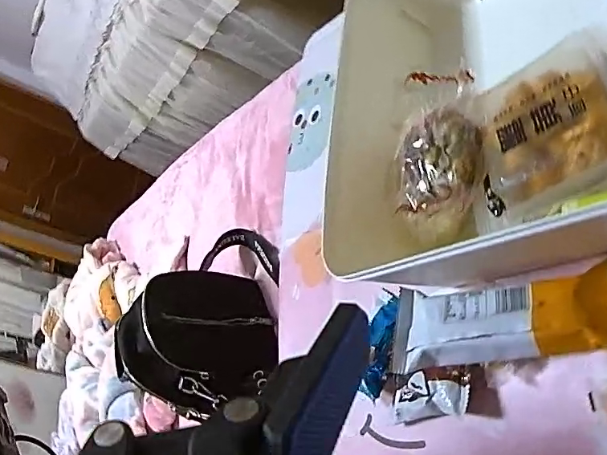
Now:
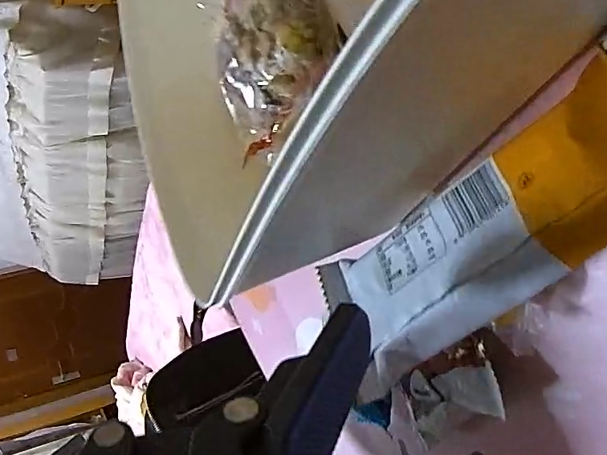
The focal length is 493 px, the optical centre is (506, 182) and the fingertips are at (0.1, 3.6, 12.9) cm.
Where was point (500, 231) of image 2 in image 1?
[517, 320]
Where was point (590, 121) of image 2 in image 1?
[585, 292]
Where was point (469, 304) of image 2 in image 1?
[482, 347]
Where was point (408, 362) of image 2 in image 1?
[429, 362]
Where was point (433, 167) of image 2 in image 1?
[497, 272]
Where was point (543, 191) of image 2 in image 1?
[547, 313]
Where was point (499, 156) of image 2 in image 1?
[534, 285]
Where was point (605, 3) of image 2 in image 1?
out of view
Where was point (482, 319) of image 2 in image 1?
[482, 359]
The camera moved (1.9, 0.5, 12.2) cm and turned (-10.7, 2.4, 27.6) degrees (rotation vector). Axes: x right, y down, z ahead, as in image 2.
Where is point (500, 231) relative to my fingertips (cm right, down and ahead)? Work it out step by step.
In image 1: (517, 320)
Lens distortion: too large to triangulate
Estimated depth ≈ 13.1 cm
Right of the camera = (x − centre x) × depth / focal length = (500 − 506) × 13.1 / 493 = -0.2 cm
Down from the camera = (y − centre y) × depth / focal length = (231 − 182) × 13.1 / 493 = 1.3 cm
Offset = (right, down, depth) − fingertips = (-0.2, 1.3, 13.1) − (0.1, 3.6, 12.9) = (-0.3, -2.3, 0.2) cm
If I closed now, would that point be between the fingertips? no
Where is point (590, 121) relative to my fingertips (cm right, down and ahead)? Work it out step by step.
In image 1: (585, 292)
Lens distortion: too large to triangulate
Estimated depth ≈ 12.7 cm
Right of the camera = (x − centre x) × depth / focal length = (590 − 506) × 12.7 / 493 = 2.2 cm
Down from the camera = (y − centre y) × depth / focal length = (121 − 182) × 12.7 / 493 = -1.6 cm
Offset = (right, down, depth) − fingertips = (2.2, -1.6, 12.7) − (0.1, 3.6, 12.9) = (2.1, -5.2, -0.2) cm
If I closed now, would that point be between the fingertips? no
